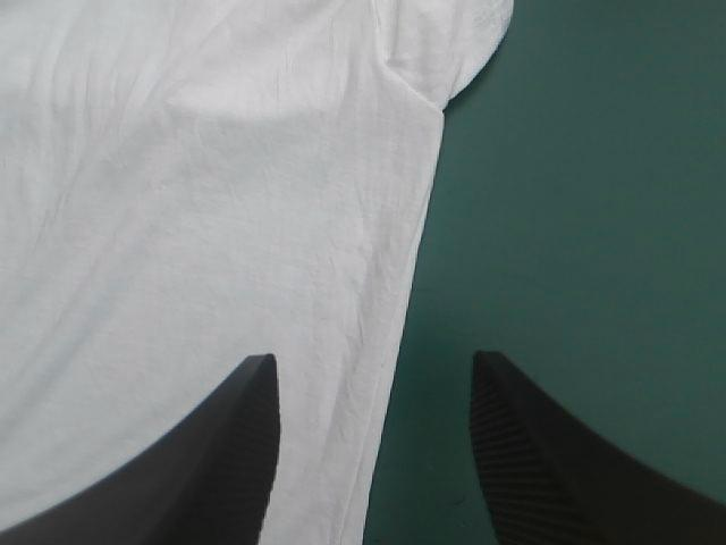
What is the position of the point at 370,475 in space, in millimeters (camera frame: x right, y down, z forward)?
(4, 114, 280)

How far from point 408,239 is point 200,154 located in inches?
4.88

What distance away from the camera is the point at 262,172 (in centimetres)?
31.2

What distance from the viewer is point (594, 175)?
0.981ft

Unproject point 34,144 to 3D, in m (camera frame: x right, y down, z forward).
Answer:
(-0.190, -0.059, 0.328)

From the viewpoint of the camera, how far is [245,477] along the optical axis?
0.316 feet

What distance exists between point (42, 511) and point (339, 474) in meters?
0.158

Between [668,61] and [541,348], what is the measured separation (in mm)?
170

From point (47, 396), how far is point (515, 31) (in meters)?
0.326

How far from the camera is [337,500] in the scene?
0.279 metres

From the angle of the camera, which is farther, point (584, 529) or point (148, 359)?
point (148, 359)

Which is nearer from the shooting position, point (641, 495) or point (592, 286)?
point (641, 495)

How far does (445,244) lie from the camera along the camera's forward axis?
30.0 cm

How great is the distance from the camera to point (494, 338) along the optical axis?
29.0 centimetres

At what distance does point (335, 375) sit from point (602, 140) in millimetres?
189

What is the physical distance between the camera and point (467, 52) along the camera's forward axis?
0.315m

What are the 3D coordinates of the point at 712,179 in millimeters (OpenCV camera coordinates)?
(182, -34, 293)

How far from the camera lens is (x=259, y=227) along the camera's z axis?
303 mm

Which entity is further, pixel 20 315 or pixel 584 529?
pixel 20 315

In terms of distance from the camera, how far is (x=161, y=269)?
0.300 m

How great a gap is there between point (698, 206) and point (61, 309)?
340mm
